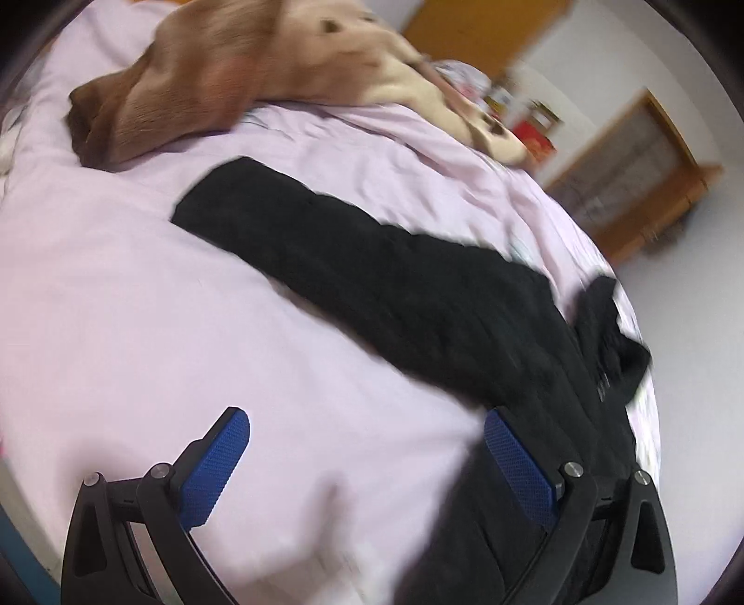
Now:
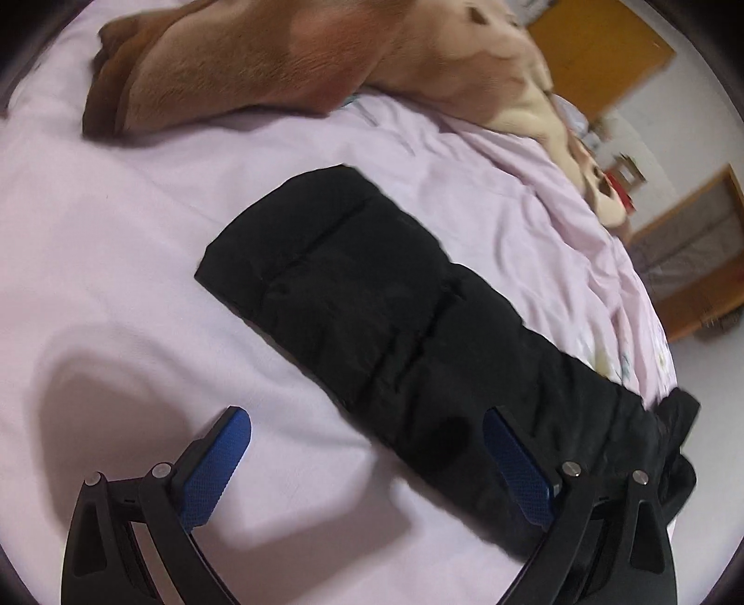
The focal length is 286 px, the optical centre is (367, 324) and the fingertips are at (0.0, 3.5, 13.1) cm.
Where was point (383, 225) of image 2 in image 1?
[262, 180]
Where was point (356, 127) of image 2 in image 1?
[251, 133]
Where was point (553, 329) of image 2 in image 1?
[411, 223]
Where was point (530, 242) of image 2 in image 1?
[394, 177]
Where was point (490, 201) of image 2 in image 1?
[351, 156]
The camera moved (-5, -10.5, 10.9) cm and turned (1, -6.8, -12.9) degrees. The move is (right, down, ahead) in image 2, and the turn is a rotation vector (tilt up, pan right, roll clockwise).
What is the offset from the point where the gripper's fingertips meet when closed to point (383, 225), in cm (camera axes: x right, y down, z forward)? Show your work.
Match in image 1: (262, 180)
Lens distortion: too large to triangulate
Estimated depth ≈ 15.3 cm
Right of the camera ≈ 0.9 cm
Down from the camera ≈ -5.5 cm
Offset = (right, down, depth) − fingertips = (0.9, -5.5, 15.3) − (0.0, 3.5, 13.1) = (0.9, -9.0, 2.2) cm
Between the fingers? no
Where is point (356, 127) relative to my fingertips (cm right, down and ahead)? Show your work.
Match in image 1: (251, 133)
Lens distortion: too large to triangulate
Estimated depth ≈ 22.5 cm
Right of the camera ≈ -1.0 cm
Down from the camera ≈ -18.7 cm
Offset = (right, down, depth) − fingertips = (-1.0, -18.7, 22.5) − (0.0, 3.5, 13.1) = (-1.0, -22.2, 9.4) cm
Between the fingers? no
